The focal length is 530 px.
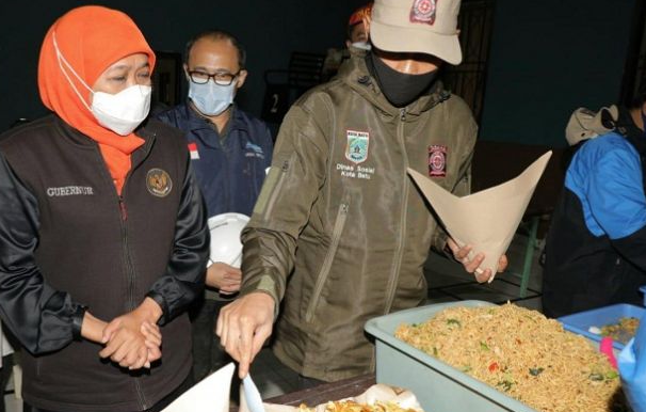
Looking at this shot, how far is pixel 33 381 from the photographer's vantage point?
140cm

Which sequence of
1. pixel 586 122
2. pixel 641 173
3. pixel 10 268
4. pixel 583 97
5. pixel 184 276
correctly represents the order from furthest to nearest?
1. pixel 583 97
2. pixel 586 122
3. pixel 641 173
4. pixel 184 276
5. pixel 10 268

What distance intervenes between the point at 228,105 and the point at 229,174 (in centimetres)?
31

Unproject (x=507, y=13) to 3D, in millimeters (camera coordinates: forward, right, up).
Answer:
(6467, 2300, 2393)

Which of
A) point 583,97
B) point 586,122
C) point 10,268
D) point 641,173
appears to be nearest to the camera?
point 10,268

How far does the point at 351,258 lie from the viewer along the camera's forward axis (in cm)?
139

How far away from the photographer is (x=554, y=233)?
91.8 inches

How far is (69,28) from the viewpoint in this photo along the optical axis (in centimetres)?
141

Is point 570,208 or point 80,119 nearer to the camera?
point 80,119

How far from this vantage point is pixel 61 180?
133cm

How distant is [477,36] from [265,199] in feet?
21.5

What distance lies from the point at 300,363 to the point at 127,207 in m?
0.63

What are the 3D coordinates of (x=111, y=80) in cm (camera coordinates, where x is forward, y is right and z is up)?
(144, -58, 34)

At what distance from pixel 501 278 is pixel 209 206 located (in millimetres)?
3614

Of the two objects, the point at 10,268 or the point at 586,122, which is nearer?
the point at 10,268

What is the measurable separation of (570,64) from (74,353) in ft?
19.3

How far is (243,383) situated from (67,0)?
7397 millimetres

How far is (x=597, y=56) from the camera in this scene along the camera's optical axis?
18.0ft

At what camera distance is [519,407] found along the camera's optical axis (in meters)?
0.85

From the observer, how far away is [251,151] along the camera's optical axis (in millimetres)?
2285

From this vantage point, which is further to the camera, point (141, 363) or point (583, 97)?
point (583, 97)

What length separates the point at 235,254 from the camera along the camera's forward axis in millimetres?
1977

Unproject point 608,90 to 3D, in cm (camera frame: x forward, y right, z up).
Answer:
(541, 296, 120)
